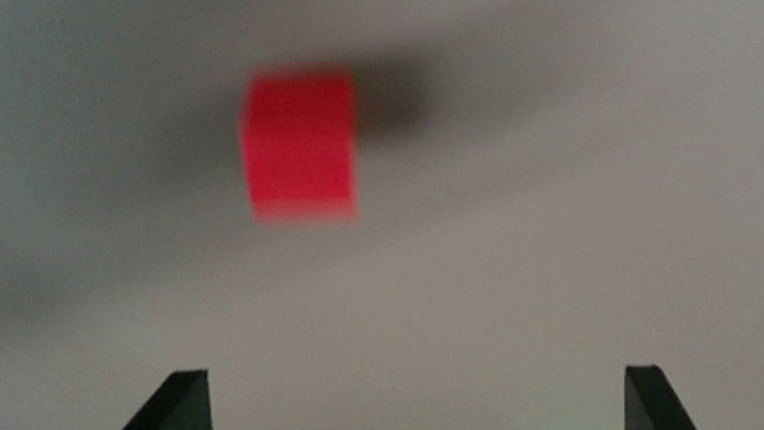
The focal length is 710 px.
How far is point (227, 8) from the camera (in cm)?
22.2
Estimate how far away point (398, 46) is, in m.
0.236
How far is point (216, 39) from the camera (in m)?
0.227
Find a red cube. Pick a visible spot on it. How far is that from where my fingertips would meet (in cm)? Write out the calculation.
Where the fingertips would meet: at (419, 378), depth ≈ 16.4 cm
Red cube: at (300, 144), depth ≈ 22.4 cm
Forward = object depth - fingertip depth = 22.4 - 16.4 = 6.0 cm
Right of the fingertips ≈ -4.2 cm
Down from the fingertips ≈ -5.3 cm
Distance = sqrt(forward^2 + right^2 + down^2) = sqrt(6.0^2 + (-4.2)^2 + (-5.3)^2) = 9.0 cm
